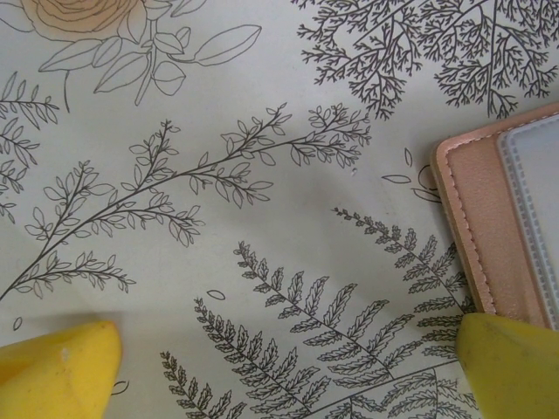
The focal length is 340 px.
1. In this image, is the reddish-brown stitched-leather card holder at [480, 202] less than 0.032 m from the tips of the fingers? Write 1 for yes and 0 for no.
0
